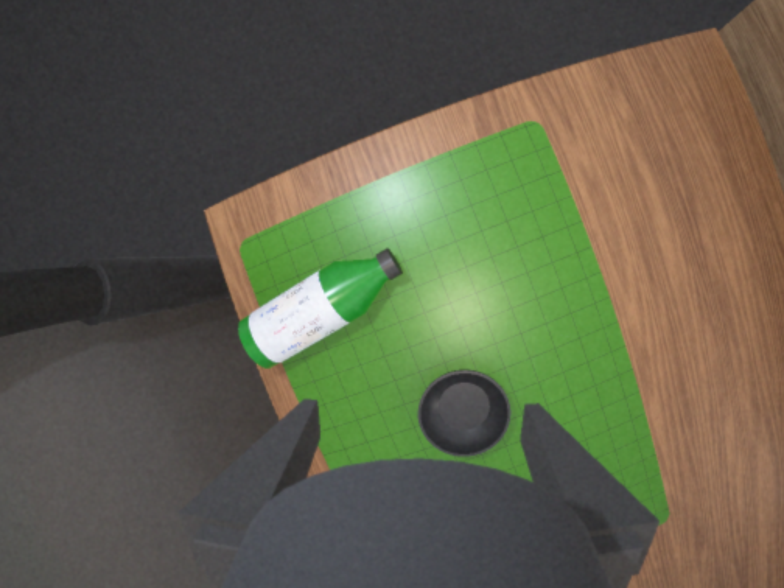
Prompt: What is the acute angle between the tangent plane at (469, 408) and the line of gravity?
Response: Approximately 90°.

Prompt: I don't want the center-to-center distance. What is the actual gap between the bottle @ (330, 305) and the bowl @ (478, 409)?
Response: Approximately 98 mm.

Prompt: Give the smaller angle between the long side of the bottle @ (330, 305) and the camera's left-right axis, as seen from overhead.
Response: Approximately 31°.

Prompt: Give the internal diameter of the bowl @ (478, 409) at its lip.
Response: Approximately 90 mm.

